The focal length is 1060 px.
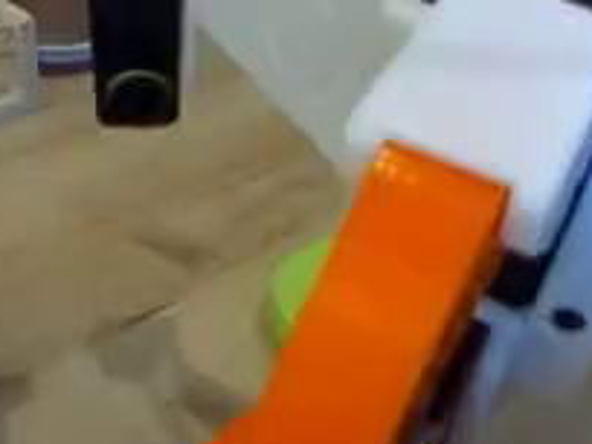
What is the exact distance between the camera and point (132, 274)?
466mm

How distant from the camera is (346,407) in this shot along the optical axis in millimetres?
125

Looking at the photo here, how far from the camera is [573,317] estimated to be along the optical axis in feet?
0.754

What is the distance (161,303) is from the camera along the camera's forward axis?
45.2 cm

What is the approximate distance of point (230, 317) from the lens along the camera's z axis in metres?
0.447

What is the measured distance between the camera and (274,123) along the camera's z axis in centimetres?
59.8

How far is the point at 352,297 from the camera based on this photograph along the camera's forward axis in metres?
0.130

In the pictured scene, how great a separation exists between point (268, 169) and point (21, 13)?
143 millimetres

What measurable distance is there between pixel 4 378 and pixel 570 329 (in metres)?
0.245

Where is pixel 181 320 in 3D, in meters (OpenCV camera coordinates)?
(-0.047, 0.042, 0.444)

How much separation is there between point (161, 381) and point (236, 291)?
0.067 m

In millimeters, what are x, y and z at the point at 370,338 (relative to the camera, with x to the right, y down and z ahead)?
(9, 14, 128)

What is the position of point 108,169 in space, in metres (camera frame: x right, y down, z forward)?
(-0.091, -0.025, 0.537)

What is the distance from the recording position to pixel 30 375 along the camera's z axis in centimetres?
40.6

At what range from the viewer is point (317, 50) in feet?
0.853
